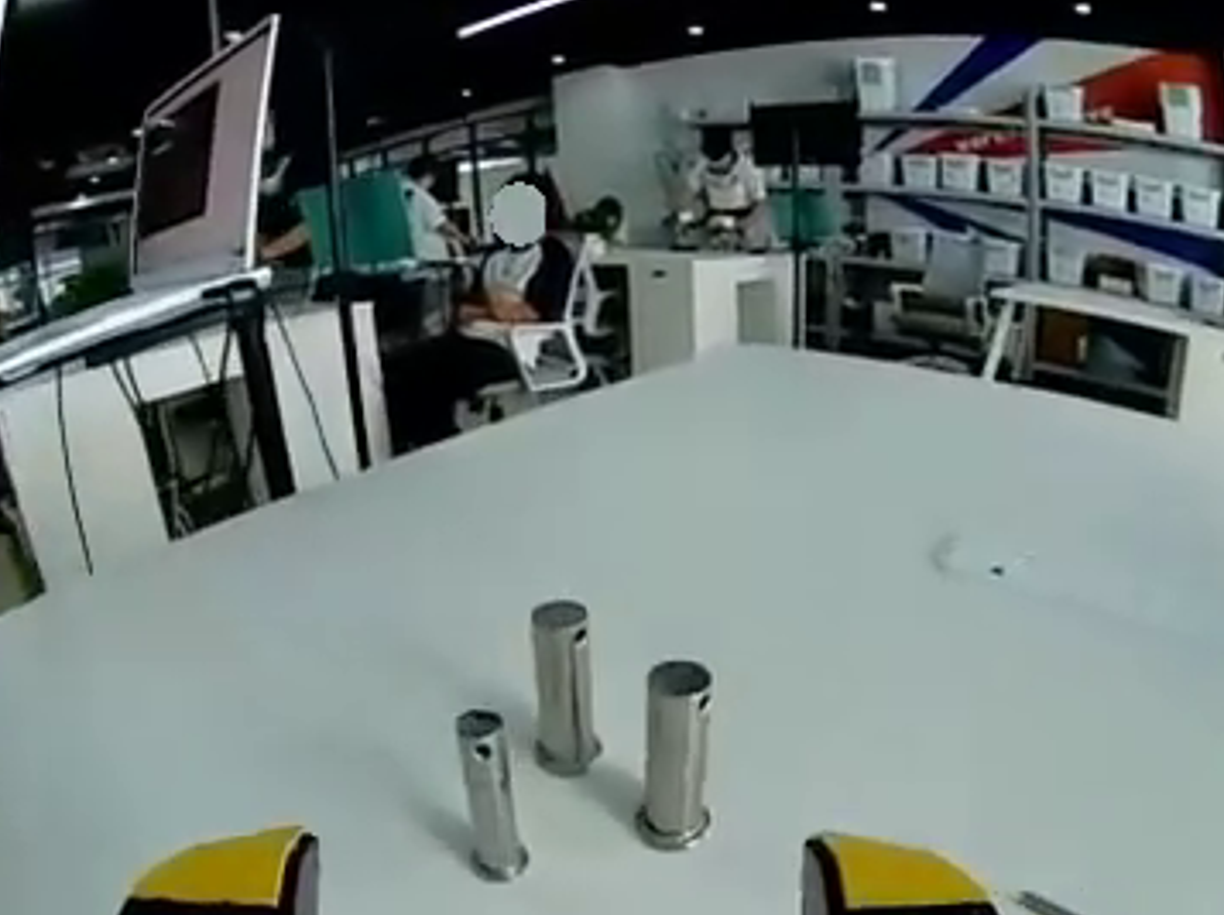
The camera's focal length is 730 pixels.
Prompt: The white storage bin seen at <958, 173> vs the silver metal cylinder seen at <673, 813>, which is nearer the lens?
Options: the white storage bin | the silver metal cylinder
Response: the silver metal cylinder

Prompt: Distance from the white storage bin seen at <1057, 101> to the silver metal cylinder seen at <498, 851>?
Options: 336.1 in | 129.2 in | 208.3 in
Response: 208.3 in

